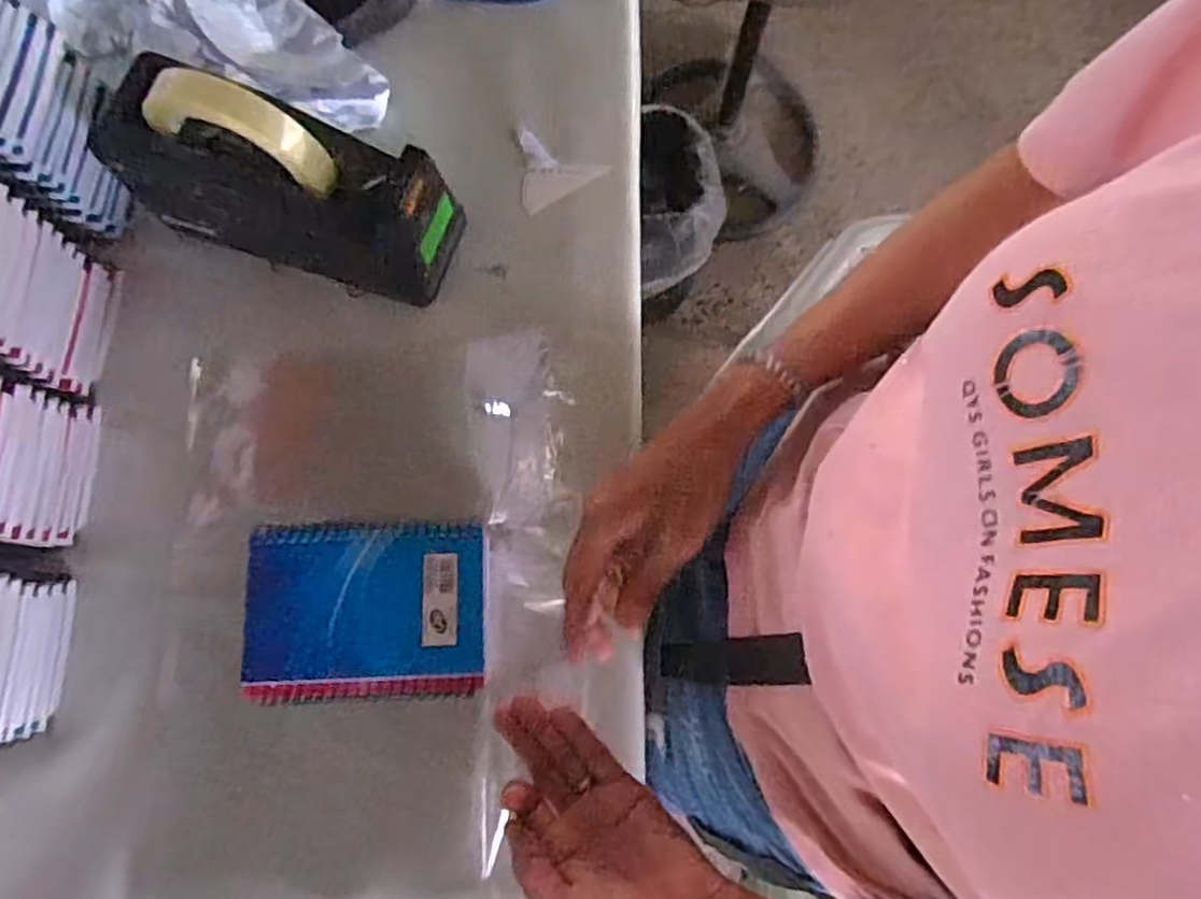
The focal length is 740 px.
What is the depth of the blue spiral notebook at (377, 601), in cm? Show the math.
Endpoints: (243, 615), (484, 615)
True size ≈ 13.4 cm
Apparent size = 484 − 243 = 241 px
Distance from the camera = focal length × true size / apparent size = 740 × 13.4 / 241 = 41.1 cm
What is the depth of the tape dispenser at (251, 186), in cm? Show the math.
Endpoints: (96, 115), (456, 245)
True size ≈ 24.0 cm
Apparent size = √((456 − 96)² + (245 − 115)²) = 383 px
Distance from the camera = focal length × true size / apparent size = 740 × 24.0 / 383 = 46.4 cm
